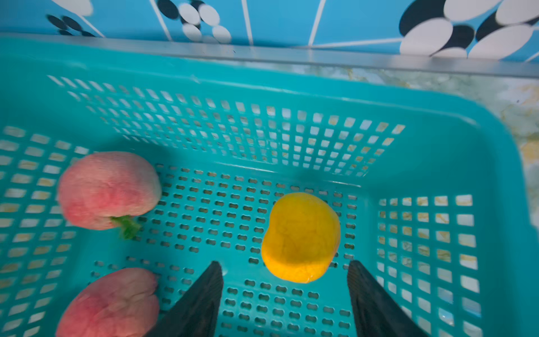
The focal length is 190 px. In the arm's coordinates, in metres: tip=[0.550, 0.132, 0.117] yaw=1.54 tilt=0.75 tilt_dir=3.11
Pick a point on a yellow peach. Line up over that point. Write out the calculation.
Yellow peach: at (300, 237)
Spot straight below the gripper: (280, 259)
Error right in the image ≈ 0.014 m
Error up in the image ≈ 0.013 m
Image right, in the arm's axes = (cos(yaw), sin(yaw)) = (cos(1.54), sin(1.54)) = (0.031, 1.000)
Image up, in the arm's axes = (-sin(yaw), cos(yaw)) = (-1.000, 0.031)
Move = error right * image right + error up * image up = 0.014 * (0.031, 1.000) + 0.013 * (-1.000, 0.031) = (-0.013, 0.014) m
Target = tip + move = (0.550, 0.132) + (-0.013, 0.014) = (0.537, 0.146) m
Length of the move = sqrt((-0.013)^2 + 0.014^2) = 0.019 m
Lined up already (within 0.02 m)? 0.019 < 0.02, so yes
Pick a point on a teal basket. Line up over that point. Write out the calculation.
Teal basket: at (262, 87)
Spot straight below the gripper: (280, 259)
Error right in the image ≈ -0.012 m
Error up in the image ≈ 0.096 m
Image right, in the arm's axes = (cos(yaw), sin(yaw)) = (cos(1.54), sin(1.54)) = (0.031, 1.000)
Image up, in the arm's axes = (-sin(yaw), cos(yaw)) = (-1.000, 0.031)
Move = error right * image right + error up * image up = -0.012 * (0.031, 1.000) + 0.096 * (-1.000, 0.031) = (-0.096, -0.009) m
Target = tip + move = (0.550, 0.132) + (-0.096, -0.009) = (0.454, 0.123) m
Length of the move = sqrt((-0.096)^2 + (-0.009)^2) = 0.096 m
Lined up already (within 0.02 m)? 0.096 >= 0.02, so no
